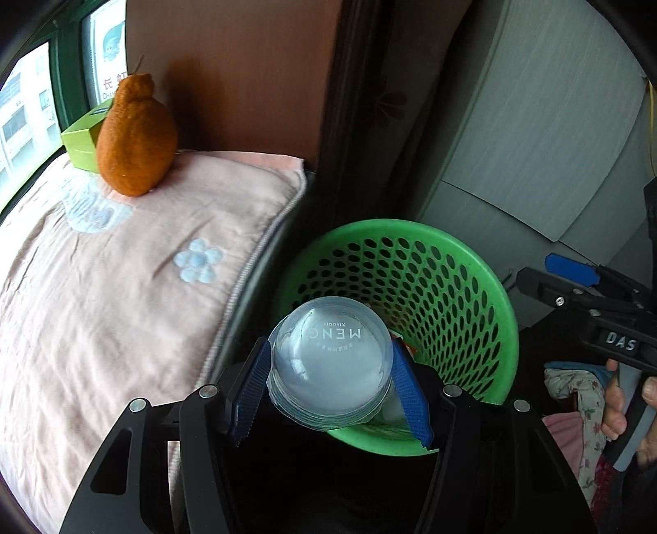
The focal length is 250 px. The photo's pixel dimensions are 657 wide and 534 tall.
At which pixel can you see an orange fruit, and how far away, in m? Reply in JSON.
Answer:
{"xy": [136, 136], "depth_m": 0.170}

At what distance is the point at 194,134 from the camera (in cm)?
25.8

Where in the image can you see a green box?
(80, 144)

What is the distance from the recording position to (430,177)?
0.502 meters

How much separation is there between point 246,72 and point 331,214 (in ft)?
0.872

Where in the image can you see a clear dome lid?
[331,364]

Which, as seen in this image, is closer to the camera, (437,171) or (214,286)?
(214,286)

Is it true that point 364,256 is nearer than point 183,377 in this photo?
No

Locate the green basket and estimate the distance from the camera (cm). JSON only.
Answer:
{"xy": [464, 263], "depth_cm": 29.4}

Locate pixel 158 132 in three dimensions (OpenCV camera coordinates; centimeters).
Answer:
(-18.2, -15.8, 19.2)

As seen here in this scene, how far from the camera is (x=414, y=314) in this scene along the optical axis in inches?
16.39

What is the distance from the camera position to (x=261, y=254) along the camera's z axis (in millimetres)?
201

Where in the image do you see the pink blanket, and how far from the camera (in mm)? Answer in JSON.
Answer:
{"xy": [123, 296], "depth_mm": 157}

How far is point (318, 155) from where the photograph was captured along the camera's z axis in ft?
0.848

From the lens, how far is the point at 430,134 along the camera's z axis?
0.501 m

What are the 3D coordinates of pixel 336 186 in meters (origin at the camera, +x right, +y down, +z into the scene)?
(0.013, -0.143, 0.369)

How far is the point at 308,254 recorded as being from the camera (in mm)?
286

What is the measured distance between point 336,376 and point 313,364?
0.013m

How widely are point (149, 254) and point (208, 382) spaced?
0.417 feet

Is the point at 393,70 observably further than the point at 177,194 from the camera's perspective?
Yes

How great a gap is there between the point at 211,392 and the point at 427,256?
1.052 ft

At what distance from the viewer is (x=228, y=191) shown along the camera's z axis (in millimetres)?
233
